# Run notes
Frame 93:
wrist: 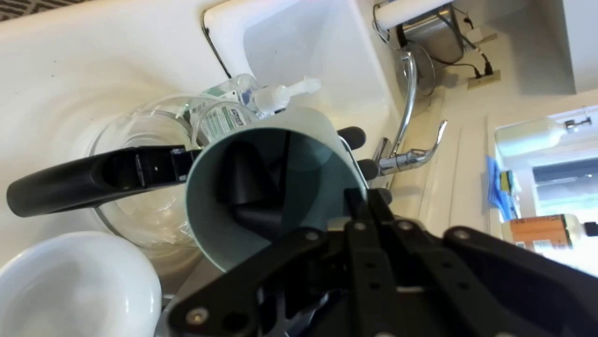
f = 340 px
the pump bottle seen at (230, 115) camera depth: 37.5 cm
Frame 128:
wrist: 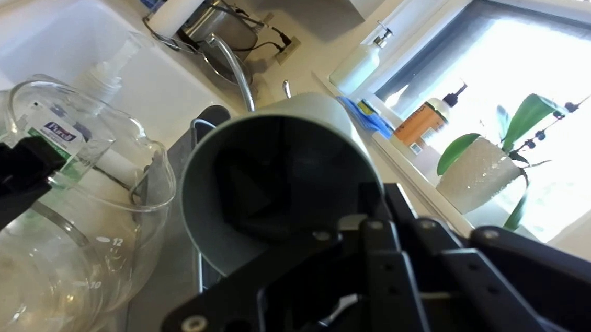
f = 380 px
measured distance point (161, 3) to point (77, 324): 100.5 cm
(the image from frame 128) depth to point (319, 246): 11.4 cm
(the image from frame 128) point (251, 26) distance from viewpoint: 137.5 cm
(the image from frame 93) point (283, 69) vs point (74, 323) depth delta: 60.9 cm
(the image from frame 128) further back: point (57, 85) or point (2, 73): Point (2, 73)
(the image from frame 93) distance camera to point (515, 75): 116.8 cm
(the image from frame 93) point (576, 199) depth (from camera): 85.5 cm
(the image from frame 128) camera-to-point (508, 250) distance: 10.9 cm
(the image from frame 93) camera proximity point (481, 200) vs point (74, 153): Point (74, 153)
